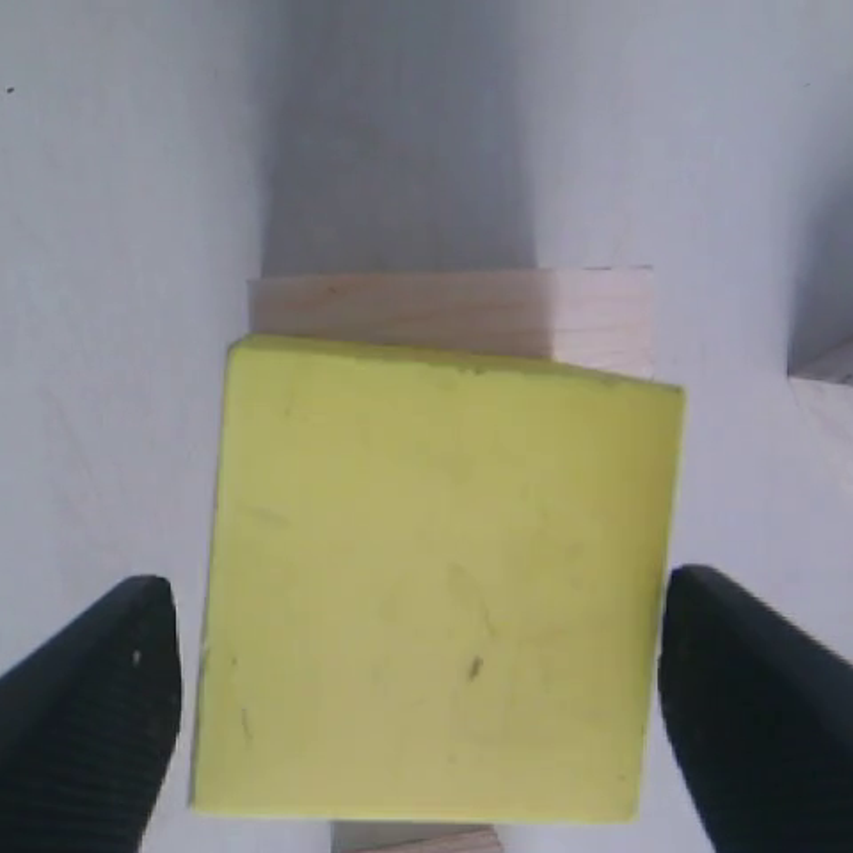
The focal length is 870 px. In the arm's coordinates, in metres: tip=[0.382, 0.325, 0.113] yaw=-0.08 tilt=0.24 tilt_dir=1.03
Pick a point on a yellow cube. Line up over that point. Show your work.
Yellow cube: at (441, 525)
Going straight down, the gripper lands at: (420, 637)
Offset right in the picture ≈ 0.002 m
Offset up in the picture ≈ 0.018 m
Picture right, in the arm's axes = (cos(yaw), sin(yaw)) = (cos(-0.08), sin(-0.08)) = (0.997, -0.080)
Picture up, in the arm's axes = (-sin(yaw), cos(yaw)) = (0.080, 0.997)
Move = offset right · picture right + offset up · picture up = 0.002 · (0.997, -0.080) + 0.018 · (0.080, 0.997) = (0.003, 0.018) m
New position = tip + move = (0.382, 0.325) + (0.003, 0.018) = (0.385, 0.343) m
Distance to move = √(0.003² + 0.018²) = 0.018 m
Lined up before moving (within 0.02 m)? 0.018 < 0.02, so yes
